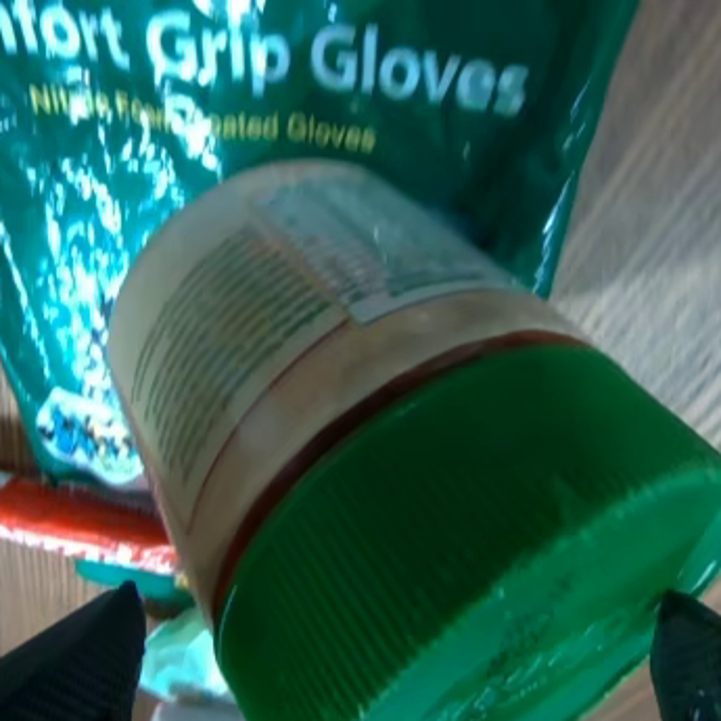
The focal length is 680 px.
How far does the arm still need to advance before the fingertips are even with the glossy green glove packet? Roughly is fine. Tell me briefly.
65 mm.
How much should the claw move across and up or down to aim at the green-lidded jar? Roughly is fine. Reply in plain English.
Needs 5 mm to the right and 30 mm up to point at the green-lidded jar.
Is the glossy green glove packet left or right of the robot hand? Tell me briefly.
Going by the photo, left.
Along the gripper frame's vertical axis, how far is the glossy green glove packet from where the gripper points? Roughly is fine. Tell me briefly.
64 mm up.
